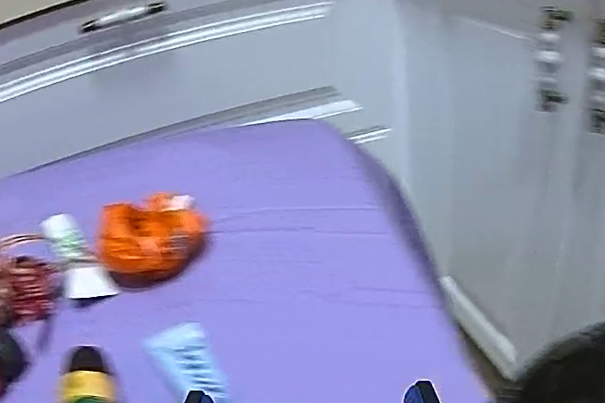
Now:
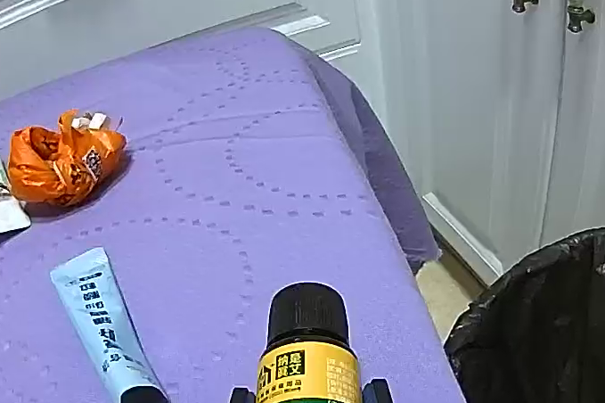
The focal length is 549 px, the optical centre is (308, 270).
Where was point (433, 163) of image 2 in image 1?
[451, 248]
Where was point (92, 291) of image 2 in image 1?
[193, 362]
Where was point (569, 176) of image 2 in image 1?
[583, 266]
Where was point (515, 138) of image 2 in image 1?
[533, 229]
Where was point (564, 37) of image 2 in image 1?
[584, 137]
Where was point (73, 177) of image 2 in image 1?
[163, 254]
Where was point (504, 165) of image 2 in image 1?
[521, 254]
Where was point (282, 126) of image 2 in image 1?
[349, 222]
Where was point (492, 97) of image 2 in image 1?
[513, 189]
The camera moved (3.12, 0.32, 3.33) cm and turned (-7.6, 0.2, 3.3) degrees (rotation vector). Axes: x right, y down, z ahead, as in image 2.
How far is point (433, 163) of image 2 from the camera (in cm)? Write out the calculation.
In image 1: (451, 248)
Lens distortion: small
Without the rotation = (451, 248) rotated by (7.6, -0.2, -3.3) degrees = (447, 166)
Parallax in x = 447 - 433 = 14 px
Pixels from centre = 447 - 308 = 139 px
Depth = (focal length × move right - pixels from centre × move ahead) / parallax = (549 × 3.12 - 139 × 3.33) / 14 = (1712.88 - 462.87) / 14 = 1250.01 / 14 = 89.3 cm
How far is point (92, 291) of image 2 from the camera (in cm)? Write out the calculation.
In image 1: (193, 362)
Lens distortion: too large to triangulate
Depth by eye ≈ 18.0 cm
